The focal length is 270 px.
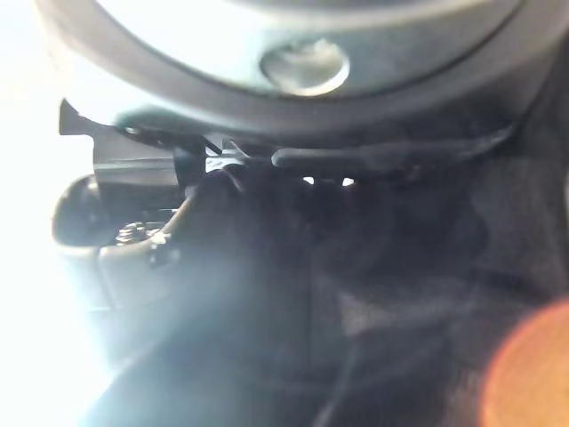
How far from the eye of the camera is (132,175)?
5.8cm

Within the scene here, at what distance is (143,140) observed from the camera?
61 mm

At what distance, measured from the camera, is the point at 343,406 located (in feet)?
0.157

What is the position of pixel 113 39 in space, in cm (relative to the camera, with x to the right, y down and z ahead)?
(-3.3, -3.3, 4.9)

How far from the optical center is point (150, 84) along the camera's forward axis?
0.057 m

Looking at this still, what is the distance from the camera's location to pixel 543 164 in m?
0.071

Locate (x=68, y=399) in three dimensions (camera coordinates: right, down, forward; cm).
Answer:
(-6.0, 4.9, 7.1)

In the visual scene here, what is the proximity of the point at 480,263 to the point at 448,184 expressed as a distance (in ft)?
0.077

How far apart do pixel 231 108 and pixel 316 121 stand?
2.5 cm

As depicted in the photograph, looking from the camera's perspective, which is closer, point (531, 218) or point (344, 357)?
point (344, 357)

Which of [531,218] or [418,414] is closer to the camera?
[418,414]

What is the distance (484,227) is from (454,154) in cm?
3.2

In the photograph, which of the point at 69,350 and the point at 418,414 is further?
the point at 69,350

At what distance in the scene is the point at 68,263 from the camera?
4.1cm

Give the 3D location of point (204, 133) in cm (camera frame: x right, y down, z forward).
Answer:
(-2.3, -2.2, 7.2)

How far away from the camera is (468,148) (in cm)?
6.4

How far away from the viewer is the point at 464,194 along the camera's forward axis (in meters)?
0.080

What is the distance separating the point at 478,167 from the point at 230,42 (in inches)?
2.72

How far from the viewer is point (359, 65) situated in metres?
0.048

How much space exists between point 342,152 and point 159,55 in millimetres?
46

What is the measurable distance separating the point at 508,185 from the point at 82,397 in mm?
123
